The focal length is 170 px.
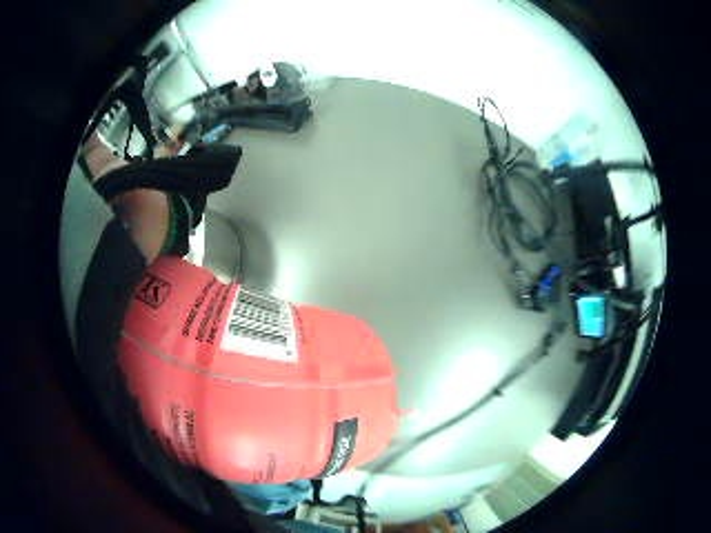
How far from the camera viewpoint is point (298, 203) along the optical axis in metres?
0.20

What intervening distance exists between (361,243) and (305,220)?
75 millimetres

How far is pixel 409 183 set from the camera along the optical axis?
0.22 meters

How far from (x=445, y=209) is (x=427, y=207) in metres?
0.03

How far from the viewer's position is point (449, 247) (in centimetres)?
20.6

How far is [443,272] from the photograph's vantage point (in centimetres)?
19.9

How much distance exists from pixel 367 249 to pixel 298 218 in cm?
9.5

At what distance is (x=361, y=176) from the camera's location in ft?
0.71

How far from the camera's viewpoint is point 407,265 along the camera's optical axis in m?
0.20

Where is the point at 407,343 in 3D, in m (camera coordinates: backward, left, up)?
(-0.185, -0.057, -0.105)

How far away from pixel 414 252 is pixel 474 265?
0.09 m

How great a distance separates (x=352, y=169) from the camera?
0.22 m

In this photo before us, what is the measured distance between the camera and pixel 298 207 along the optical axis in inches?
7.97

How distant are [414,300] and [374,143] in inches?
9.29

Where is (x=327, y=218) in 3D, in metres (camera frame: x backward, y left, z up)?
(-0.202, 0.041, 0.047)

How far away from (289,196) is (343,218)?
7.9cm

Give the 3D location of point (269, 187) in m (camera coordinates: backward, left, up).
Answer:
(-0.206, 0.127, 0.097)

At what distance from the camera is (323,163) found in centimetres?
21.6
